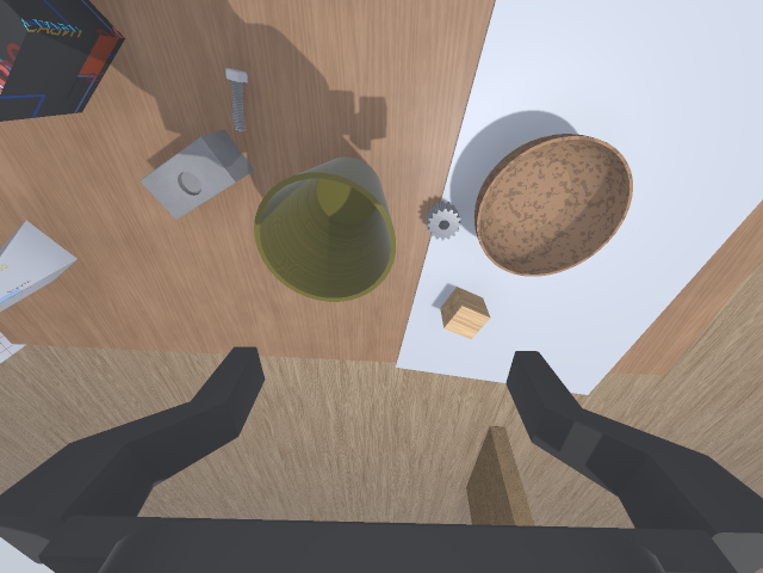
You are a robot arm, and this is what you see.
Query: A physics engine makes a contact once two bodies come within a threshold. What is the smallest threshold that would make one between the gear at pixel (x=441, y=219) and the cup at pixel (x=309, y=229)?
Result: 4 cm
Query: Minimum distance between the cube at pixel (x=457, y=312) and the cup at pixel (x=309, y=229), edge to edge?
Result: 10 cm
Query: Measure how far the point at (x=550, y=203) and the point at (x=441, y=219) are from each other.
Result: 9 cm
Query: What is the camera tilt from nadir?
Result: 35°
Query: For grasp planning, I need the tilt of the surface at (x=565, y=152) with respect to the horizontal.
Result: 46°
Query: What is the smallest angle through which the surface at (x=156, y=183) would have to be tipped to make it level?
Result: 0°
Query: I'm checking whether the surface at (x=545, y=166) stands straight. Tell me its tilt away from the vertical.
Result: 90°
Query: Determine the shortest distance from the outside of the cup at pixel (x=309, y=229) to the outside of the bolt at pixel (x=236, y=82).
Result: 6 cm
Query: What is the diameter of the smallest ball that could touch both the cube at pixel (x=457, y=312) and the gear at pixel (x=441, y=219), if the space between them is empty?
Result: 6 cm
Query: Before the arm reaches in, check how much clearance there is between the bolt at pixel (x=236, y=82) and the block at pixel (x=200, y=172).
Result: 1 cm
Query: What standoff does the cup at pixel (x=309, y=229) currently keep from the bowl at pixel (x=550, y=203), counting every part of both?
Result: 6 cm
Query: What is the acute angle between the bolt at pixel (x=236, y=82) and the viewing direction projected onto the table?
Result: 8°
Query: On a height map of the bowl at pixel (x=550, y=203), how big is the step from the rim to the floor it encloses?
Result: 4 cm
